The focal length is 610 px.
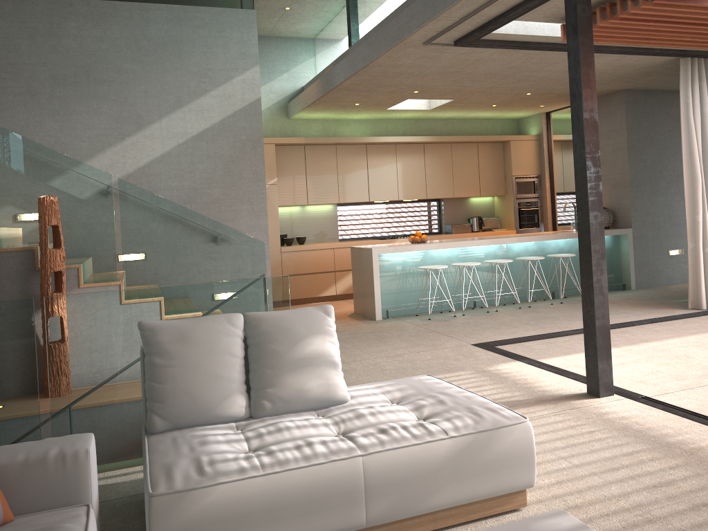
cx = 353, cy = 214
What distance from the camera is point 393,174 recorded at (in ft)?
33.4

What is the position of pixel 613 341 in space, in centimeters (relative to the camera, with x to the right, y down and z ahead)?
(246, 121, 580)

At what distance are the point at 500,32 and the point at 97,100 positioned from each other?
13.9 ft

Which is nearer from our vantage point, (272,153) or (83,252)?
(83,252)

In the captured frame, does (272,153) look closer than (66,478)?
No

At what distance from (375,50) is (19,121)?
3.74 metres

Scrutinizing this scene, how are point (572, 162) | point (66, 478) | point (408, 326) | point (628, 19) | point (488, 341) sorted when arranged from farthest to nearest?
point (572, 162), point (408, 326), point (488, 341), point (628, 19), point (66, 478)

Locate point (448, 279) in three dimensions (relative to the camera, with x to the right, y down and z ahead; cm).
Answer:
(125, 87, 812)

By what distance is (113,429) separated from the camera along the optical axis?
334cm

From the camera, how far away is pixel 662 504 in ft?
8.61

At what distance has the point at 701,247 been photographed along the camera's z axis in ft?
23.1

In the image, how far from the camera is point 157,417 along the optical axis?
271 centimetres

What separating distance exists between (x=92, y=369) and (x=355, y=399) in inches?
56.9

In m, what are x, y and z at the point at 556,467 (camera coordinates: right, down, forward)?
(1.01, 1.27, 3.06)

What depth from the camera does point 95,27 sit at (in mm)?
6553

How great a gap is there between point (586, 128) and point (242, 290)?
250 centimetres

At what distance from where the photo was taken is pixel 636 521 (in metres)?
2.49

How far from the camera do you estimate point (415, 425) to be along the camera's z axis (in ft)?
8.55

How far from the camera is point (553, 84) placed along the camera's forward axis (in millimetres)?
8351

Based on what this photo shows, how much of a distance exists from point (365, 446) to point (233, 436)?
605 millimetres

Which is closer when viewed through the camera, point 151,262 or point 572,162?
point 151,262

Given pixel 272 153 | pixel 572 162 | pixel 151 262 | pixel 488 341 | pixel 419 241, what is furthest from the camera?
pixel 572 162

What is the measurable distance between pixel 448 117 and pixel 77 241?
7.14m
